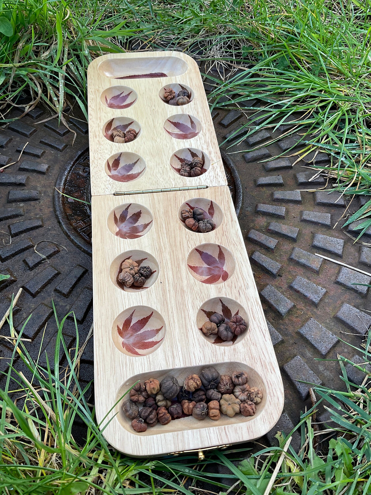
> Please give distance of the brass hinge @ <159, 190> from the red maple leaf decoration @ <137, 335>.
13.4 cm
> what is distance between the wooden mancala board @ <167, 253> and the spot at pixel <349, 419>
19.0 cm
> In the actual world, the shallow round pit @ <138, 331> is how far from the spot at pixel <128, 96>?
25.8 cm
> Compute the norm of the vector from the spot at pixel <4, 188> to the spot at pixel <67, 41>.
20.6 cm
> Find the distance between the brass hinge @ <159, 190> and the camera.
51.4 cm
> Estimate the distance between the camera and the wooden mancala board @ <167, 253>.
47.8 cm
> Given the spot at pixel <4, 188> and the red maple leaf decoration @ <137, 335>, return the one farther from the camera.
the spot at pixel <4, 188>
